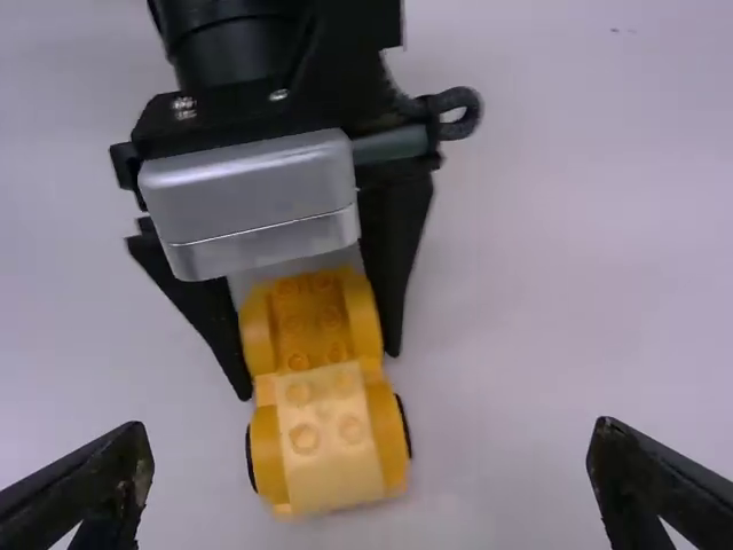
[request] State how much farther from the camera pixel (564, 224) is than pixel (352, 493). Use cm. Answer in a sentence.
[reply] The depth of pixel (564, 224) minus the depth of pixel (352, 493) comes out to 7.6 cm.
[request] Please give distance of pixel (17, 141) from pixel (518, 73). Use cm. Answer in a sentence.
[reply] In the real scene, pixel (17, 141) and pixel (518, 73) are separated by 30.7 cm, point to point.
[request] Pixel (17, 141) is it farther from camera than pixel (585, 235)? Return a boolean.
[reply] true
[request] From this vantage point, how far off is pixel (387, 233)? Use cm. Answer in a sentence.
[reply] In camera coordinates, pixel (387, 233) has a depth of 16.4 cm.
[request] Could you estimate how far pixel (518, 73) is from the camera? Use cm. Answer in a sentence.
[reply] Relative to the camera, pixel (518, 73) sits at a depth of 27.9 cm.
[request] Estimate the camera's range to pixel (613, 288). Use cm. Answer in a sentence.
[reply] Looking through the camera, pixel (613, 288) is about 21.5 cm away.
